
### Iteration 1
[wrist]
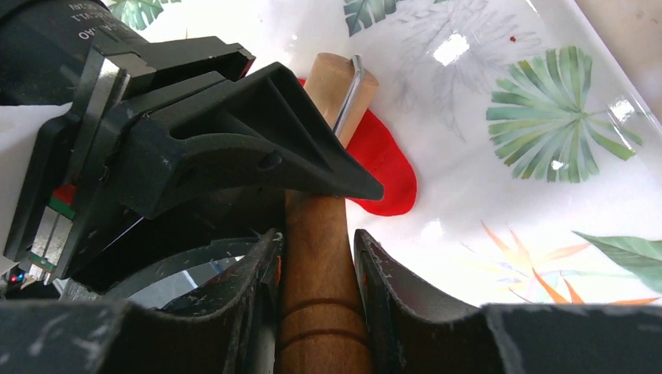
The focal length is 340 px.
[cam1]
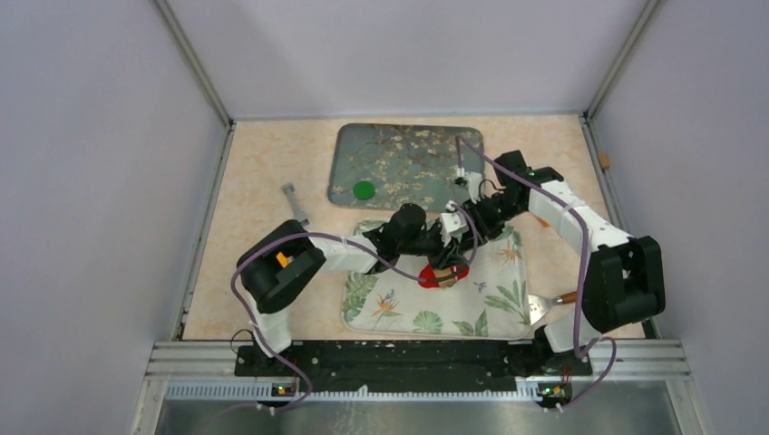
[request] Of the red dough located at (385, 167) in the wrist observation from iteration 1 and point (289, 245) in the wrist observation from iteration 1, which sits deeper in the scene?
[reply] The red dough located at (385, 167) in the wrist observation from iteration 1.
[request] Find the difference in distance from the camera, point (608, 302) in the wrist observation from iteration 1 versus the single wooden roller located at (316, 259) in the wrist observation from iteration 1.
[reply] 7.4 cm.

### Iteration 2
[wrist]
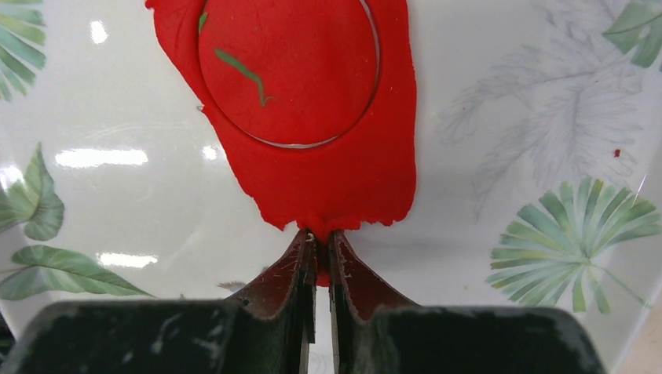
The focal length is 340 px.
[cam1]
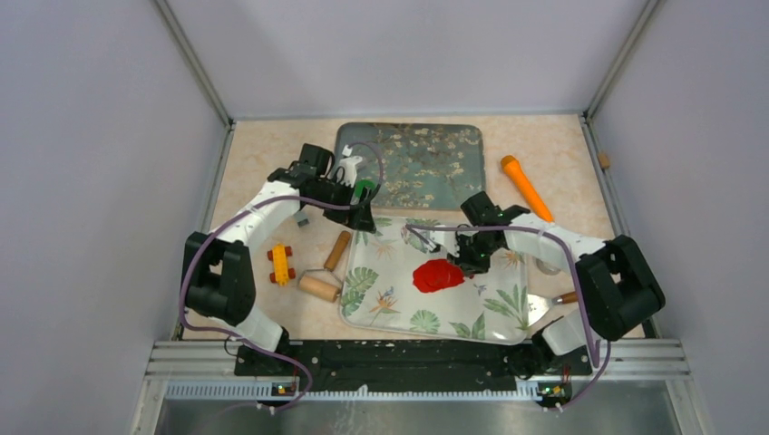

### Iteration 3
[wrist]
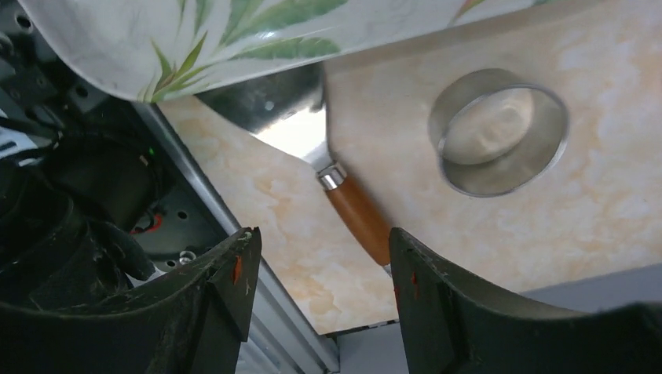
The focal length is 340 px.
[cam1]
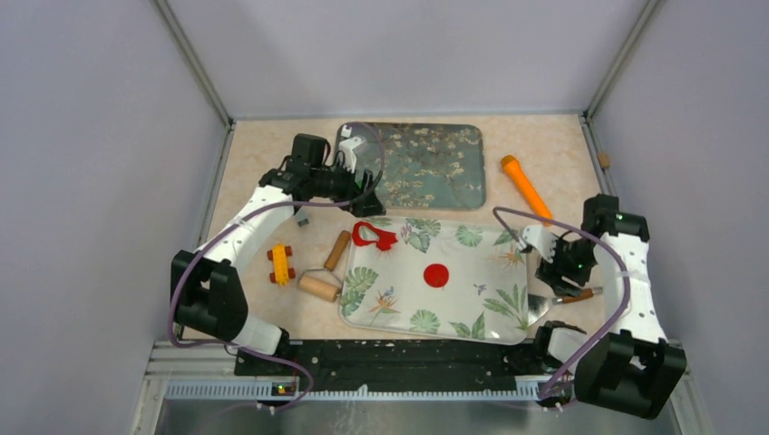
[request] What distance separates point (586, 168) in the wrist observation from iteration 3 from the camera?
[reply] 22.9 cm.
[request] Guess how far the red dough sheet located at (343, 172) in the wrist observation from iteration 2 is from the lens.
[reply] 13.8 cm.
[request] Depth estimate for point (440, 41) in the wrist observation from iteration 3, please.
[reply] 18.5 cm.
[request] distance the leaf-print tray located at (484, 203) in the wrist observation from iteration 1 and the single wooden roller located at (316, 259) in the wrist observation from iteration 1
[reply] 13.7 cm.
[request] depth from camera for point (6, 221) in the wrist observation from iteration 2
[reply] 16.5 cm.
